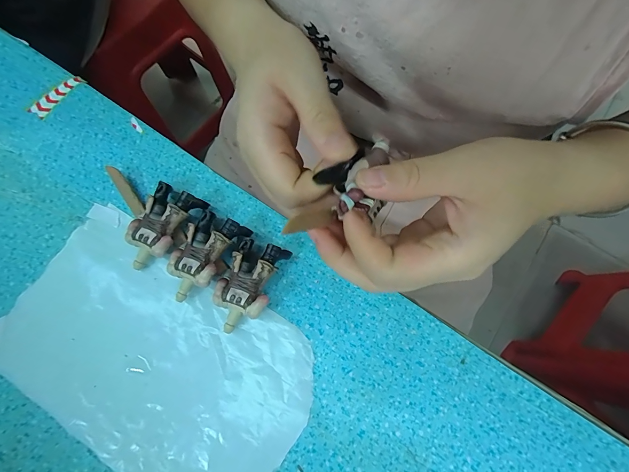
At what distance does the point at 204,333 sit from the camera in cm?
19.9

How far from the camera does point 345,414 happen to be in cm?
18.5

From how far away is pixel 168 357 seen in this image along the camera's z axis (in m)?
0.194

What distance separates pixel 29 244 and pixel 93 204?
0.048 m

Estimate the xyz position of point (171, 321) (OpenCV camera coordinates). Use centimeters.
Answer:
(-9.3, 5.5, 20.1)

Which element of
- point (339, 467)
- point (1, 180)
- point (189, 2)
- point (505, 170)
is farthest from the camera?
point (189, 2)

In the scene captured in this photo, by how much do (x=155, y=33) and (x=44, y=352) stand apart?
71.0 centimetres

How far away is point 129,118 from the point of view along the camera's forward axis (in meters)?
0.248

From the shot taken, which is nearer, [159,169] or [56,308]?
[56,308]

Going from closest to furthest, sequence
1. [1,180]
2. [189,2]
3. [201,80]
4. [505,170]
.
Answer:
1. [505,170]
2. [1,180]
3. [189,2]
4. [201,80]

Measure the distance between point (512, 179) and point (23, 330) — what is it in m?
0.294

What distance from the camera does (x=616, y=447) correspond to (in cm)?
18.4

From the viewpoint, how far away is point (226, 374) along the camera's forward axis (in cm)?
19.2

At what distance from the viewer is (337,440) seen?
0.594 ft

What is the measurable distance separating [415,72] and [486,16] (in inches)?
1.66

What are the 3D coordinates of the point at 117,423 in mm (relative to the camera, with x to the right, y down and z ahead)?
(-116, 110, 182)

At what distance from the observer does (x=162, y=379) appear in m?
0.190

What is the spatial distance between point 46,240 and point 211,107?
1095mm

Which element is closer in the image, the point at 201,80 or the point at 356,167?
the point at 356,167

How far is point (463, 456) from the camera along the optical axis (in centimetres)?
18.2

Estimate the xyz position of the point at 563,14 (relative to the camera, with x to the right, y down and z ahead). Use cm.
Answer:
(11.2, -10.0, 13.9)

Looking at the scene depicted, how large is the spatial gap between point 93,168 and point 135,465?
201mm
